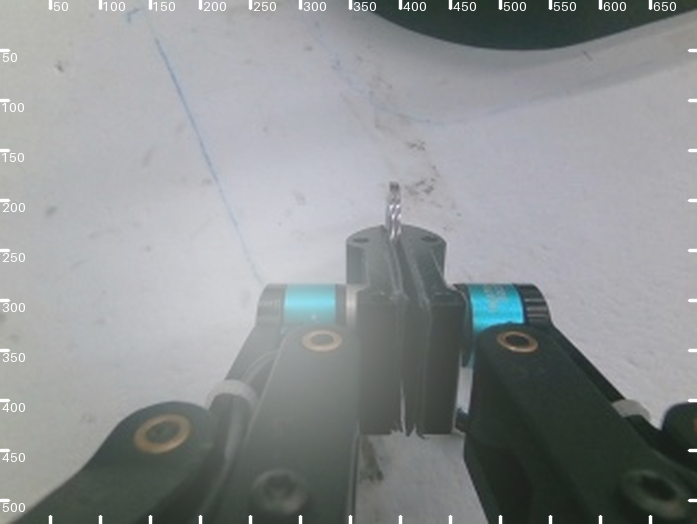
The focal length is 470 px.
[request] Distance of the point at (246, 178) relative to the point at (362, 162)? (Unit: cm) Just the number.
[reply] 3.5
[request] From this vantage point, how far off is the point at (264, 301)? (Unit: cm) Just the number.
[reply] 8.7
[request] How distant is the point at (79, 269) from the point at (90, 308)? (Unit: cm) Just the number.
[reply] 1.2
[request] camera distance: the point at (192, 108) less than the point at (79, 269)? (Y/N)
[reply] N.
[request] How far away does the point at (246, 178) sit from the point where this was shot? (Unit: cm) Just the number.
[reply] 13.9
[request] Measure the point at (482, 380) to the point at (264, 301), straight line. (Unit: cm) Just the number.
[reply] 4.0
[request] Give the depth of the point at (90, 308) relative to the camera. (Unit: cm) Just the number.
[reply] 11.7
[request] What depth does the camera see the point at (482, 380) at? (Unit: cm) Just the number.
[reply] 7.2
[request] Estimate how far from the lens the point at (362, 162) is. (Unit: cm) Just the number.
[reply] 14.4
